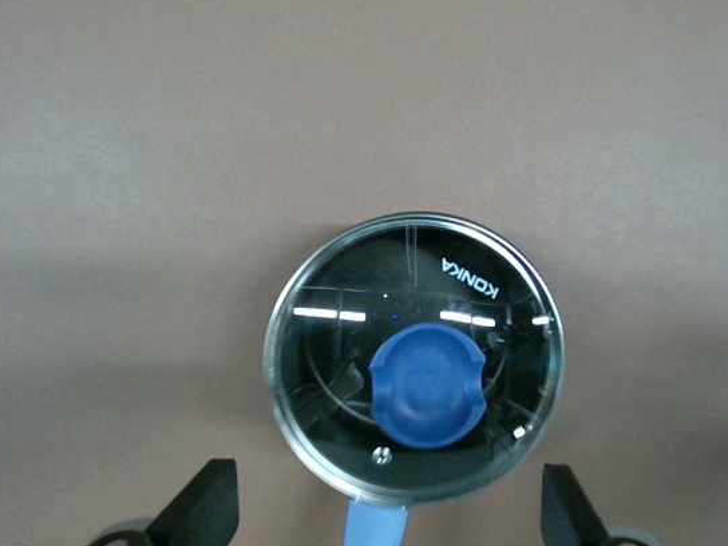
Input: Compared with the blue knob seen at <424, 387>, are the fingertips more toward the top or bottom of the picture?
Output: Bottom
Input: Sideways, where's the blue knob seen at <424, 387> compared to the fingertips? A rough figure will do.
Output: Right: 1 cm
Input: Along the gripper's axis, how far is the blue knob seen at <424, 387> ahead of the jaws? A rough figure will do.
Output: About 9 cm
